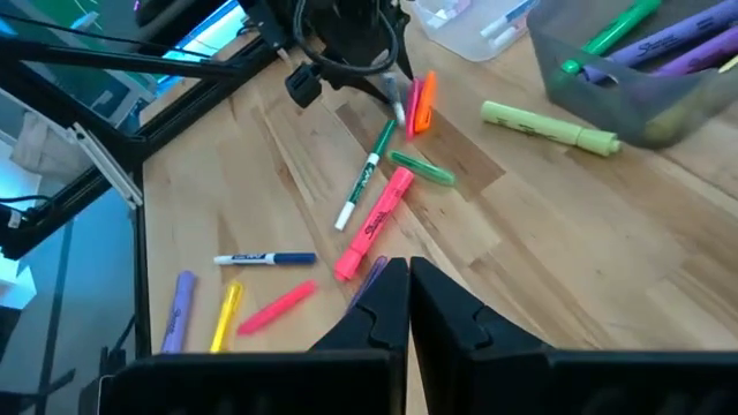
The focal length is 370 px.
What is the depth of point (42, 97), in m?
0.52
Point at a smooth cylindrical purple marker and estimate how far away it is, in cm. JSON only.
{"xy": [718, 47], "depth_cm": 28.5}
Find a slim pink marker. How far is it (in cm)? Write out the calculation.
Position in the image: (400, 180)
Edge pixels: (338, 279), (406, 169)
Span in the image = √((406 - 338)² + (279 - 169)²) = 129 px
Physical span ≈ 12.2 cm
Distance = focal length × physical span / span in the image = 370 × 12.2 / 129 = 35.0 cm
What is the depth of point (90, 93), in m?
1.66
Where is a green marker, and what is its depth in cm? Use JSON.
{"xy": [385, 136], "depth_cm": 40.7}
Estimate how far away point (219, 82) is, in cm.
62.3
